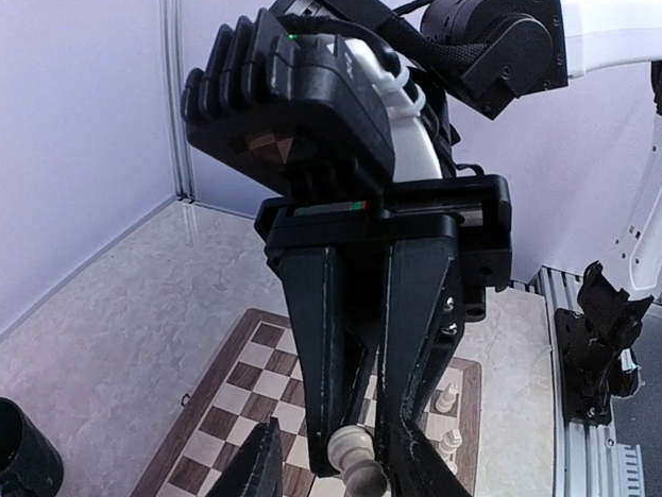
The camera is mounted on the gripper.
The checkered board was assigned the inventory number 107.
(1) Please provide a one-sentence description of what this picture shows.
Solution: A black robotic gripper holds a pale game piece above a brown and cream checkered board on a light marbled surface, with pale walls behind and other robotic equipment at the right.
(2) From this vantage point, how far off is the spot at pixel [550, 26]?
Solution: 153 millimeters
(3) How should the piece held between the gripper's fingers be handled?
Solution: It should be gripped gently but securely and lowered slowly so that it does not slip or knock over other pieces.
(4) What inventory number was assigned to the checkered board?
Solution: Number 107.
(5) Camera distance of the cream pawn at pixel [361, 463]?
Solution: 94 millimeters
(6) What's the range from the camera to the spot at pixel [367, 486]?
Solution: 87 millimeters
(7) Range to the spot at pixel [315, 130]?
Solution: 73 millimeters
